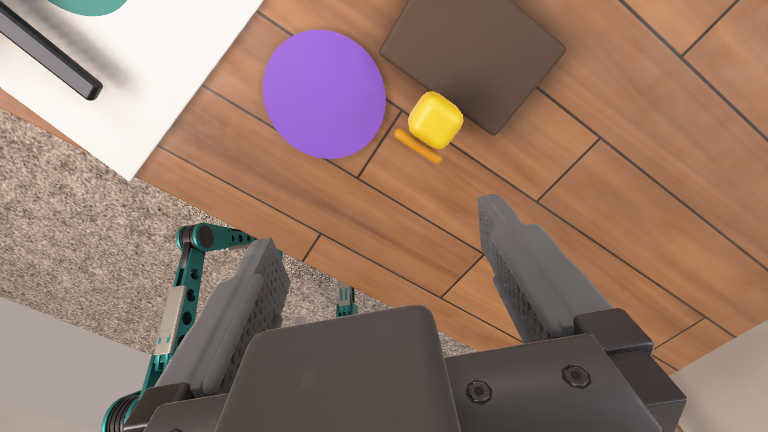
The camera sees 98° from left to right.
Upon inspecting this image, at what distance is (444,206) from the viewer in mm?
350

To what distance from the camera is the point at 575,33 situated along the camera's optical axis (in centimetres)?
26.8

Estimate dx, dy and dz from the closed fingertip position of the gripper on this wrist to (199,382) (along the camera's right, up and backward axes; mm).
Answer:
(-47, -32, 68)

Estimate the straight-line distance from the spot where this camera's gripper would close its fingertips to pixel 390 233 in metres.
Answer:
0.211

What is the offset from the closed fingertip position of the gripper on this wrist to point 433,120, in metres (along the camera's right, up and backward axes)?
(0.037, 0.078, -0.072)

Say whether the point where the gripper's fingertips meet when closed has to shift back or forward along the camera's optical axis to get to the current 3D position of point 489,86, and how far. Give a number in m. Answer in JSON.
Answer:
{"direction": "forward", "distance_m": 0.107}

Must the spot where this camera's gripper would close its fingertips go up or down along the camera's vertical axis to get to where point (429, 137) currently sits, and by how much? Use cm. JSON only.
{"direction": "up", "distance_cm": 6.8}

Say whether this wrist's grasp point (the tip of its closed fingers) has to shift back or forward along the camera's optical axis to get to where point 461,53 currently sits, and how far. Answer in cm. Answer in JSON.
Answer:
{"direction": "forward", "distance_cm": 9.7}

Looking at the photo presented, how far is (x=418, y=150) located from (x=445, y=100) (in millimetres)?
39

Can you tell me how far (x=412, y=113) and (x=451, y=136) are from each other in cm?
3.3

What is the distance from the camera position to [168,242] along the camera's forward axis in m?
1.330

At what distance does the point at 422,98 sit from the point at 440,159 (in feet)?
0.149

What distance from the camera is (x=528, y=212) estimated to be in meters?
0.349

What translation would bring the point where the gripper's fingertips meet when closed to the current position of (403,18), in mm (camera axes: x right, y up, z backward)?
(17, 157, -87)

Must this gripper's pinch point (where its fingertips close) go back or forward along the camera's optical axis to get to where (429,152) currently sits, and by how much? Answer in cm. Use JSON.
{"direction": "forward", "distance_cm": 8.9}

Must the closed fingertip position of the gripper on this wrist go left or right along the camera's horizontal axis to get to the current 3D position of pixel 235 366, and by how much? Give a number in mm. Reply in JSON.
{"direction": "left", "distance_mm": 45}

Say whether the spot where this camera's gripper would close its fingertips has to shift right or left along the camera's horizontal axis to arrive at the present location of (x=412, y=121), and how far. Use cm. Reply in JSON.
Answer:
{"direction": "right", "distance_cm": 2.3}

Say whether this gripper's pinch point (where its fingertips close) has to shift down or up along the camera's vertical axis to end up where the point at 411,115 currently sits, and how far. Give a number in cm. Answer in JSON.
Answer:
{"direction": "up", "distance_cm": 8.5}

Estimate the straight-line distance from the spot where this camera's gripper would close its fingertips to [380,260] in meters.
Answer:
0.233

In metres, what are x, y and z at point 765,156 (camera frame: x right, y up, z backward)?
(0.354, 0.055, -0.310)
